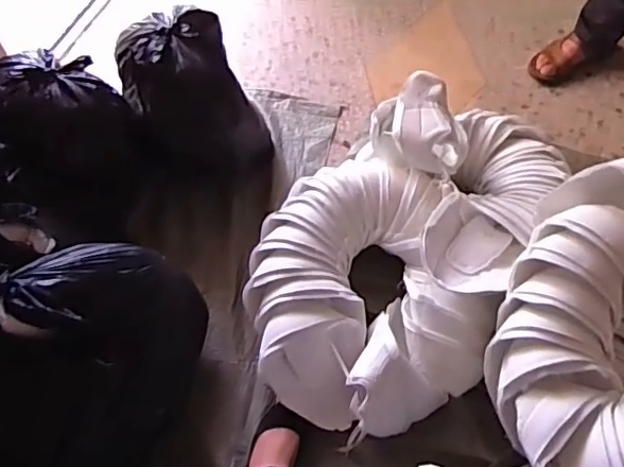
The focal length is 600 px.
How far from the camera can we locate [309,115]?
1.564m

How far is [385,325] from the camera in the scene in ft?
3.521

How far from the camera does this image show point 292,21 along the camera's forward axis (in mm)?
1832

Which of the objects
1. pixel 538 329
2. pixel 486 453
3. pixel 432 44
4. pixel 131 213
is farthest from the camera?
pixel 432 44

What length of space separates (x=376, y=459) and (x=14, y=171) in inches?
34.06

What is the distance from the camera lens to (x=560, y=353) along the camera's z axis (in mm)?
912

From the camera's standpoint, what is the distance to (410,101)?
119.2cm

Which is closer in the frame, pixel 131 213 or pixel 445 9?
pixel 131 213

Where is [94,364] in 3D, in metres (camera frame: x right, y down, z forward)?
(-0.339, 0.205, 0.936)

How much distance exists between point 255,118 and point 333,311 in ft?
1.647

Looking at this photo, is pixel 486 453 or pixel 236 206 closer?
pixel 486 453

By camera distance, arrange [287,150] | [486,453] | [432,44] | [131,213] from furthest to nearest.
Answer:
[432,44], [287,150], [131,213], [486,453]

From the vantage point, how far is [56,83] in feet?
3.981

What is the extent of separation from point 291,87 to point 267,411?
909 millimetres

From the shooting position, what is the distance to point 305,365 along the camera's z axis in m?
1.076

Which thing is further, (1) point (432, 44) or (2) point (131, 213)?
(1) point (432, 44)

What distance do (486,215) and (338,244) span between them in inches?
10.92

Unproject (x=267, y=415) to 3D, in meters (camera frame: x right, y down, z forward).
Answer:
(-0.078, 0.323, 1.064)

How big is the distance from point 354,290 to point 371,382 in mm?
223

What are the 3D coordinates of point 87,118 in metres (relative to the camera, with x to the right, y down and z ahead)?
(-0.461, -0.236, 1.230)

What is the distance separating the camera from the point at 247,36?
1.786m

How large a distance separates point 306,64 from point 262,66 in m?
0.123

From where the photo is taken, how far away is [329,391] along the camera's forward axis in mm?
1068
